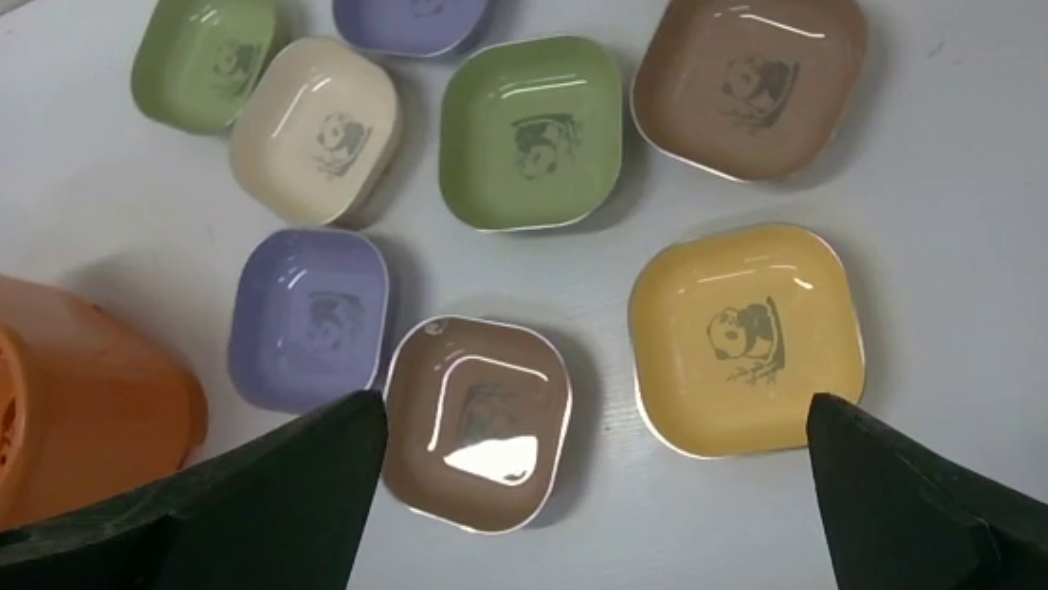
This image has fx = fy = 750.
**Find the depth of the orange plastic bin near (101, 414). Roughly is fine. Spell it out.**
twenty-one inches

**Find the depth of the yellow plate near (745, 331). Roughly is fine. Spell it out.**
twenty inches

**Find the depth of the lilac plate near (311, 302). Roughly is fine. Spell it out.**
twenty-four inches

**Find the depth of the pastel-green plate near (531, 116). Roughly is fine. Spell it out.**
twenty-three inches

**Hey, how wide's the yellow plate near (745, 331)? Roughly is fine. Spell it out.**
six inches

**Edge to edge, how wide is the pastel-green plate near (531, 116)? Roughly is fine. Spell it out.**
five inches

